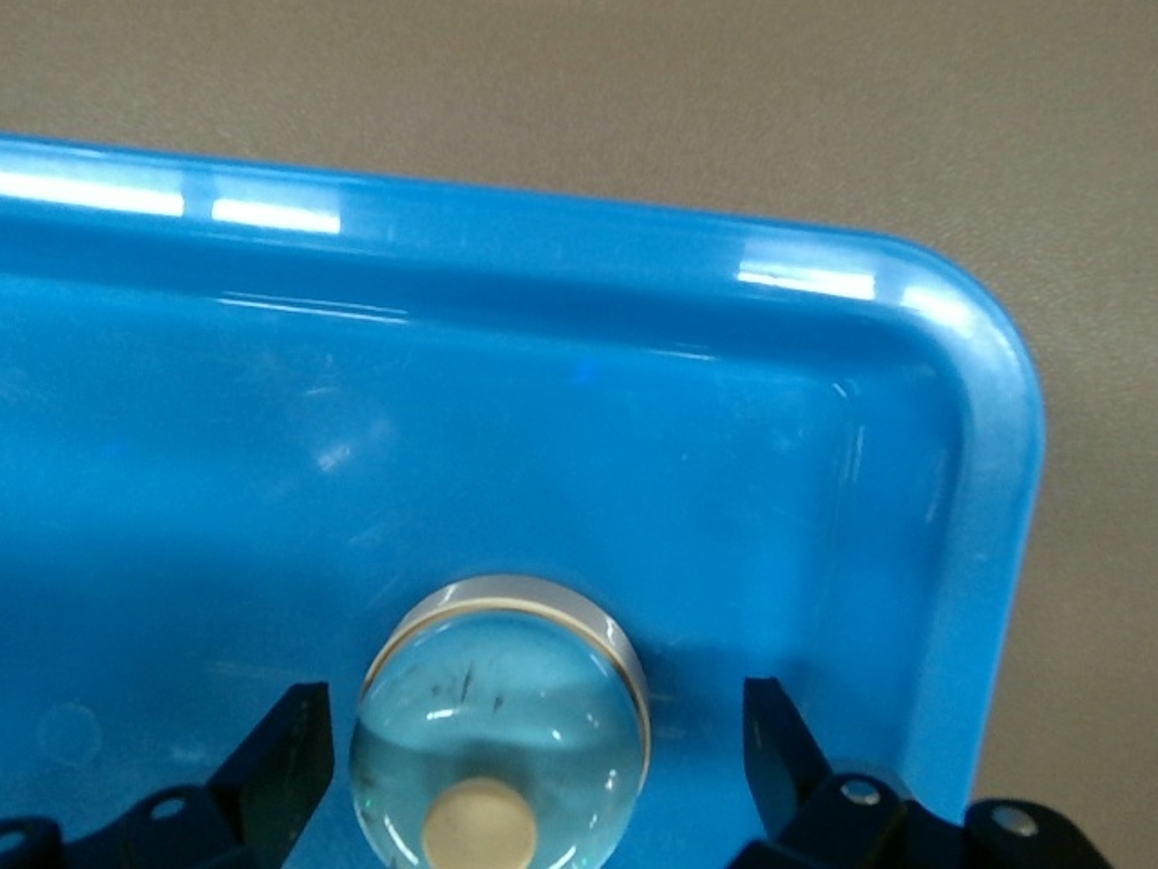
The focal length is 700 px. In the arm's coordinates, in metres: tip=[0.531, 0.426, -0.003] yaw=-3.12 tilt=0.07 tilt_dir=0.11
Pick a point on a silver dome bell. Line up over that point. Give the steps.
Silver dome bell: pixel (502, 726)
Where the gripper would land: (537, 692)
Gap right in the picture ≈ -0.002 m
Gap up in the picture ≈ 0.012 m (measured parallel to the ground, though from here the point appears below the landing spot)
Picture right, in the arm's axes = (cos(yaw), sin(yaw)) = (cos(-3.12), sin(-3.12)) = (-1.000, -0.022)
Picture up, in the arm's axes = (-sin(yaw), cos(yaw)) = (0.022, -1.000)
Move = gap right × picture right + gap up × picture up = -0.002 × (-1.000, -0.022) + 0.012 × (0.022, -1.000) = (0.002, -0.012) m
New position = tip + move = (0.531, 0.426) + (0.002, -0.012) = (0.533, 0.414) m
Distance to move = √(0.002² + (-0.012)²) = 0.012 m
Lined up before moving (within 0.02 m)? 0.012 < 0.02, so yes
